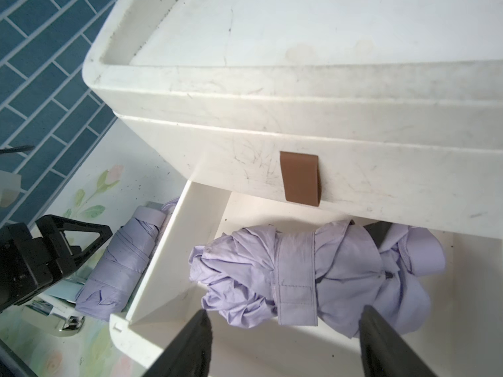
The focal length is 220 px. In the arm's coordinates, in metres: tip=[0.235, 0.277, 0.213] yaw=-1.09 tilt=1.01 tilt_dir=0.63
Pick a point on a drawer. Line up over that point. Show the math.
Drawer: at (467, 342)
Where the gripper would land: (307, 322)
Offset right in the image ≈ 0.109 m
Offset up in the image ≈ -0.011 m
Image right, in the arm's axes = (cos(yaw), sin(yaw)) = (cos(-1.09), sin(-1.09)) = (0.462, -0.887)
Image up, in the arm's axes = (-sin(yaw), cos(yaw)) = (0.887, 0.462)
Move = offset right × image right + offset up × image up = 0.109 × (0.462, -0.887) + (-0.011) × (0.887, 0.462) = (0.041, -0.102) m
Goal = tip + move = (0.235, 0.277) + (0.041, -0.102) = (0.276, 0.175) m
Distance to move = √(0.041² + (-0.102)²) = 0.110 m
Lined up before moving (within 0.02 m)? 0.110 ≥ 0.02, so no
